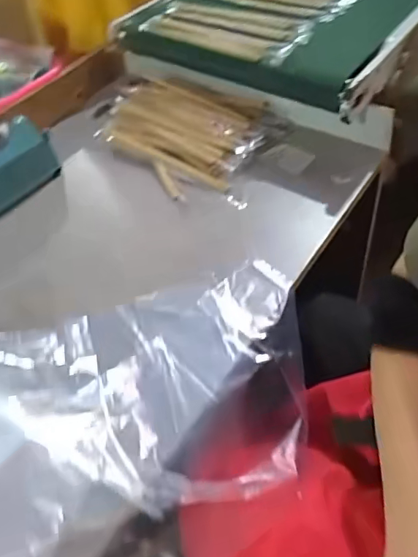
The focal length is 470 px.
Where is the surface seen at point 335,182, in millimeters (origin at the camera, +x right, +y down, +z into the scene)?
(166, -127, 601)

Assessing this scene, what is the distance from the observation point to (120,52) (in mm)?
730

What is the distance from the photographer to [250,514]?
1.338 ft

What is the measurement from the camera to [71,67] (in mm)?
703

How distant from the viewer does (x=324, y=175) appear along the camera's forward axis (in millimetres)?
610

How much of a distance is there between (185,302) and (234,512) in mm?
199

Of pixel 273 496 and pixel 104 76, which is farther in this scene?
pixel 104 76

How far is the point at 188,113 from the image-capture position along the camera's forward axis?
2.123 feet

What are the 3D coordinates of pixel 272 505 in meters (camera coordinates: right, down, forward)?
(0.052, 0.183, 0.413)

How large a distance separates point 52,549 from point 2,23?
1.105 meters

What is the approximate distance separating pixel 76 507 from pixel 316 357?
0.273 m

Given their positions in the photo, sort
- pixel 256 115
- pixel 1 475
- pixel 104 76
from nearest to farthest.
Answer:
pixel 1 475 → pixel 256 115 → pixel 104 76

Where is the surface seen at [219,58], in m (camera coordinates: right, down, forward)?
(0.014, -0.300, 0.604)

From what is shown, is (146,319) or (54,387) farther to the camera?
(146,319)

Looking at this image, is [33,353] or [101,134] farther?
[101,134]

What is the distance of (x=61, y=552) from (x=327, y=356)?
30.3cm

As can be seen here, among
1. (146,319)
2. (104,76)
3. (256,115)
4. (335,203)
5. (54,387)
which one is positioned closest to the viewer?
(54,387)

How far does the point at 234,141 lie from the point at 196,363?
0.993 feet

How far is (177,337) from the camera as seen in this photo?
0.496m

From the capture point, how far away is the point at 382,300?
1.707 ft

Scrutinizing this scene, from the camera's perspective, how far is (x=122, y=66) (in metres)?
0.755

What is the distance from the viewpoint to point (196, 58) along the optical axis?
63.4 centimetres

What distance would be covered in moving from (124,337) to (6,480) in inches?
6.17
